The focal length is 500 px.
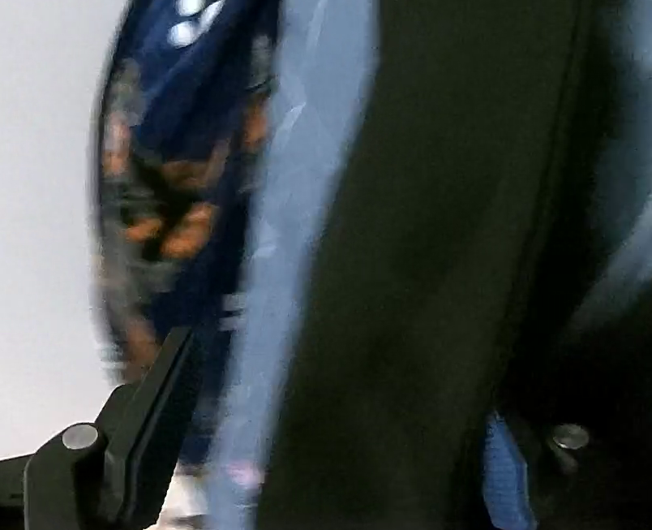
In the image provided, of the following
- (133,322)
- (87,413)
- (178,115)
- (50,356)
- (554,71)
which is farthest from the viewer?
(87,413)

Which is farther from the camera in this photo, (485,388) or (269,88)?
(269,88)

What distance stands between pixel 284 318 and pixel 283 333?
0.43 inches

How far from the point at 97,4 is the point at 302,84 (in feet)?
0.988

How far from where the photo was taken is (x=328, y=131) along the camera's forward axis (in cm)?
27.1

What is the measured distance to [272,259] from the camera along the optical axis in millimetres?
376

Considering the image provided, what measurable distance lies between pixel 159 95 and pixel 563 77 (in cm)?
36.6

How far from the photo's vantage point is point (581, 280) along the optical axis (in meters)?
0.114

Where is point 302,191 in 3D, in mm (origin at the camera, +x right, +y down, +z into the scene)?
(-15, -46, 314)

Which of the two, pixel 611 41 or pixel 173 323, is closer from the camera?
pixel 611 41

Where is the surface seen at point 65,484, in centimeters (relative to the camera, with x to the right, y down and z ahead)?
(-4.0, 3.6, 6.5)

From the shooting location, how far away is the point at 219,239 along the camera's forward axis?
1.461 ft

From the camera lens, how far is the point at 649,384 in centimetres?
9.3

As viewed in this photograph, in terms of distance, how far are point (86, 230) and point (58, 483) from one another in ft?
2.042

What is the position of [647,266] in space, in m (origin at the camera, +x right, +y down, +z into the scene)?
(0.072, 0.002, 0.095)

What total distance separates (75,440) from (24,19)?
0.535m

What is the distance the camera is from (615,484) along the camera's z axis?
0.220ft

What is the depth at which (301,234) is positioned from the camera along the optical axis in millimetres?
313

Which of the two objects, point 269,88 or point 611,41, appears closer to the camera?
point 611,41

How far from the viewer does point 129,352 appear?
1.875ft

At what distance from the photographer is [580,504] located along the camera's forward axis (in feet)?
0.216

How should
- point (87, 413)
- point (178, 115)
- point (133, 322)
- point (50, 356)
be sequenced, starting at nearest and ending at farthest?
1. point (178, 115)
2. point (133, 322)
3. point (50, 356)
4. point (87, 413)

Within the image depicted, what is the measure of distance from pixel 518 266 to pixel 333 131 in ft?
0.600
